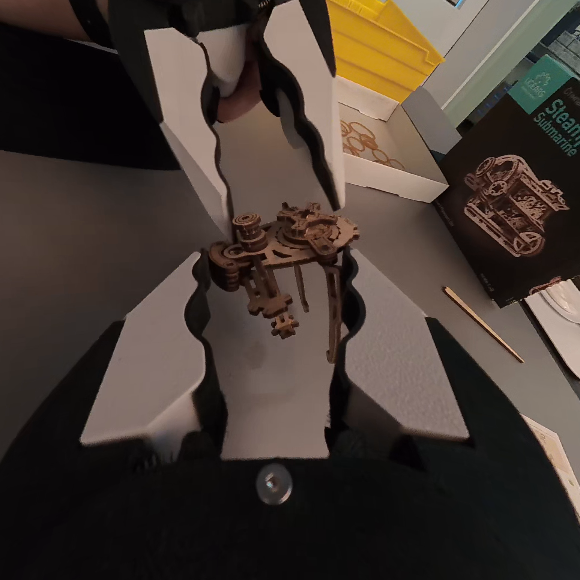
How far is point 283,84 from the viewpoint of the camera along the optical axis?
0.496ft

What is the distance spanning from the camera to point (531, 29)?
2.44 metres

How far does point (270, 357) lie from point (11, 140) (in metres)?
0.22

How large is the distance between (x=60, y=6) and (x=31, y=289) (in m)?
0.20

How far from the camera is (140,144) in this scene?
0.22 m

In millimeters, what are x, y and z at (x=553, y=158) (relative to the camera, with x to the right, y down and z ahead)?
(254, -129, 296)

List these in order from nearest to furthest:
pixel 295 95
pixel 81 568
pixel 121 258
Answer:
pixel 81 568 → pixel 295 95 → pixel 121 258

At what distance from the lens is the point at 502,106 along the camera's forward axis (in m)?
0.33

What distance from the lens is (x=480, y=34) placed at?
2.53m

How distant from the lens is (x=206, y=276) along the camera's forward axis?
0.12m

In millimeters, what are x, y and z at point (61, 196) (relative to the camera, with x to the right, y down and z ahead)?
(-149, -62, 187)

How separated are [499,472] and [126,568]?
0.06 metres

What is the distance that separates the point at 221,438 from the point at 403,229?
290 mm

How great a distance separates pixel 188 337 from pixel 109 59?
295mm

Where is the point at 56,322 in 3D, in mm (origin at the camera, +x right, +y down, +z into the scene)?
(-123, 16, 155)

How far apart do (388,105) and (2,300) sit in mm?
520

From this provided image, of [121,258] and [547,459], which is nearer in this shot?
[547,459]

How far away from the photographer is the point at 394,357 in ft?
0.26

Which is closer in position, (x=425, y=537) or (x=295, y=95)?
(x=425, y=537)

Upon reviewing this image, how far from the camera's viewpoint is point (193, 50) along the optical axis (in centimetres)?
13.2

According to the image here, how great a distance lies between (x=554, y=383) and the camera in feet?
1.08

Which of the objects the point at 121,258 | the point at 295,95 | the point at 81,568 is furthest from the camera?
the point at 121,258

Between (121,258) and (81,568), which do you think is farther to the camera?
(121,258)
